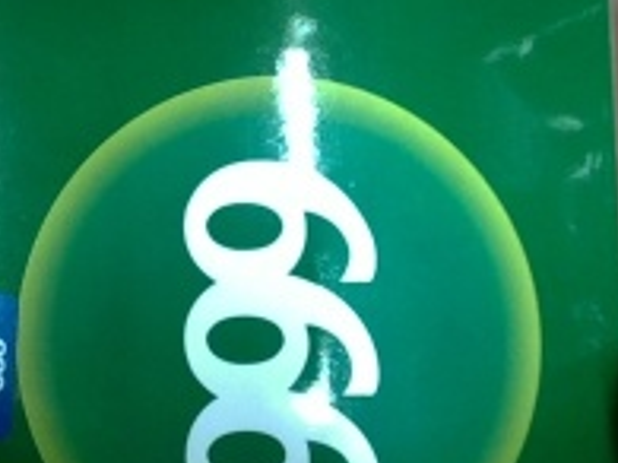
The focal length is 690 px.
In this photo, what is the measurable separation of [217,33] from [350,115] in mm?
18

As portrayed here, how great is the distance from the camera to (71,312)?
2.86 inches

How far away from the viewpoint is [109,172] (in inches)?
2.93

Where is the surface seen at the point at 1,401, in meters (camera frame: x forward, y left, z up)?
(0.071, 0.034, -0.019)

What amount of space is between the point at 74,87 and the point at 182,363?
0.108 ft

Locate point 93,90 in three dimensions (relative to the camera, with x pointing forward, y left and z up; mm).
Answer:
(75, 24, 16)

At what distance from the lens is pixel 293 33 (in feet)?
0.26

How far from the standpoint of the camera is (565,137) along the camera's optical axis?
8.3cm

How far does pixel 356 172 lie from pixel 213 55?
21mm

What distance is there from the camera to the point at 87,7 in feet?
0.25

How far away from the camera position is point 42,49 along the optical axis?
2.91 inches

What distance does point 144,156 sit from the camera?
7.5 centimetres

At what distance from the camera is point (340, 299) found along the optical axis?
0.254 ft

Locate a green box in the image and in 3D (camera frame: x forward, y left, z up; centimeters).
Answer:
(264,299), at (7.6, 0.5, -0.8)

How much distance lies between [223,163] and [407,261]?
23mm
